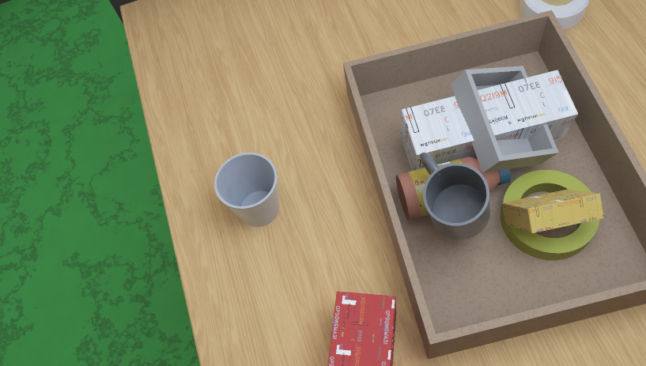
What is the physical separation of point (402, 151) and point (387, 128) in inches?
1.76

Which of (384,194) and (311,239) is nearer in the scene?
(384,194)

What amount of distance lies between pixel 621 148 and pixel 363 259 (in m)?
0.34

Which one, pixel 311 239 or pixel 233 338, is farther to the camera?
pixel 311 239

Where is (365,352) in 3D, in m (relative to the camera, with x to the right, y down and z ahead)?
(0.046, 0.181, 0.623)

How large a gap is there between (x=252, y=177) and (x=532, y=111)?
1.220 feet

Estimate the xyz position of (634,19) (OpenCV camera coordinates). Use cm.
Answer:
(47.1, -24.7, 87.9)

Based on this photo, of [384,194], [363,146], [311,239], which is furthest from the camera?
[363,146]

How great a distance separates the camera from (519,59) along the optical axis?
0.86m

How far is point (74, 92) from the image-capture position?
72.62 inches

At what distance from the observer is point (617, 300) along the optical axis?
0.63 meters

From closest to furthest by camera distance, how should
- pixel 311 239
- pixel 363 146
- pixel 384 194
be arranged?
1. pixel 384 194
2. pixel 311 239
3. pixel 363 146

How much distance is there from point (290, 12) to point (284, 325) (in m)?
0.53

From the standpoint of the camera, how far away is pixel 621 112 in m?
0.81

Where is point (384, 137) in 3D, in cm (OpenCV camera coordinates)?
(8.8, -6.4, 82.9)

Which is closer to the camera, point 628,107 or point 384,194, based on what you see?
point 384,194

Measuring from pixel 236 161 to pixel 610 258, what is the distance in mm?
481

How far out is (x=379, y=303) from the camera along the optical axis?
64.6cm

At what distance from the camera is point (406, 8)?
945 mm

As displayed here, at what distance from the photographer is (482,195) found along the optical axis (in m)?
0.70

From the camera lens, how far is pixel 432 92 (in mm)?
856

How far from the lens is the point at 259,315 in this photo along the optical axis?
2.395ft

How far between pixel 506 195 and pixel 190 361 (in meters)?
0.95
